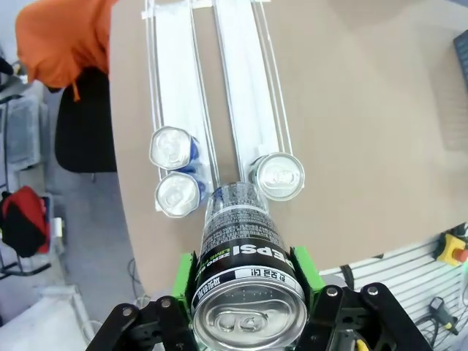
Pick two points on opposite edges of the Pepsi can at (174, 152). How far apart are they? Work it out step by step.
Actual span ≈ 4.7 cm
Edges: (172, 169), (177, 128)
Apparent span = √((177 − 172)² + (169 − 128)²) = 41 px
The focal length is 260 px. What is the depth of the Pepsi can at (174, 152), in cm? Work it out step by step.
Distance = focal length × actual span / apparent span = 260 × 4.7 / 41 = 29.8 cm
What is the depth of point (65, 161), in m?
0.890
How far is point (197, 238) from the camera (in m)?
0.435
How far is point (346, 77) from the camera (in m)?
0.435
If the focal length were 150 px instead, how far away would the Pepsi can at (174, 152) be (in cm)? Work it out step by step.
Distance = focal length × actual span / apparent span = 150 × 4.7 / 41 = 17.2 cm
